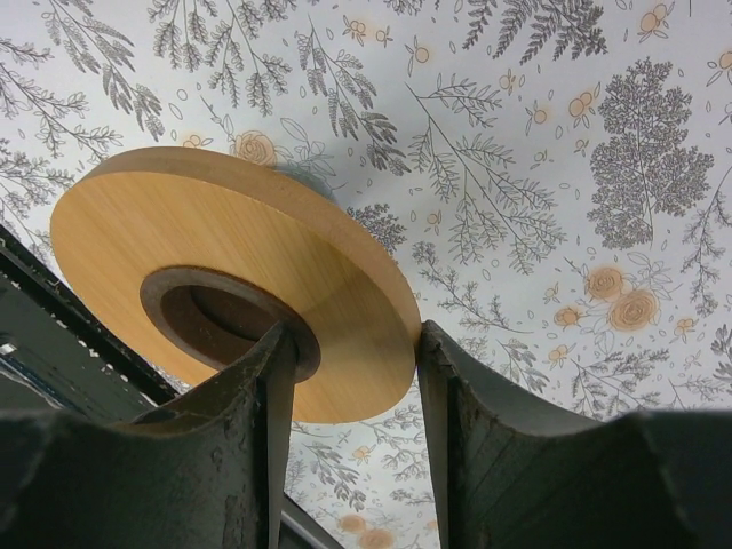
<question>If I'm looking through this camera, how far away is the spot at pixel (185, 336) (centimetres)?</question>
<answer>Somewhere near 15.4cm.</answer>
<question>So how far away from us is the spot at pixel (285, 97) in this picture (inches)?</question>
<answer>The spot at pixel (285, 97) sits about 11.1in away.</answer>
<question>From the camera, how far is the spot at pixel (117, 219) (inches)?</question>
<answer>Close to 4.5in.</answer>
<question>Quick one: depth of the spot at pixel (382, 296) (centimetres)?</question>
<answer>It's 11.2cm away.</answer>
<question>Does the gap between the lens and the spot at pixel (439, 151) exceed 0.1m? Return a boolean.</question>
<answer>True</answer>
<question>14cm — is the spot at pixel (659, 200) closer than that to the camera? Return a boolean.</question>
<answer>False</answer>
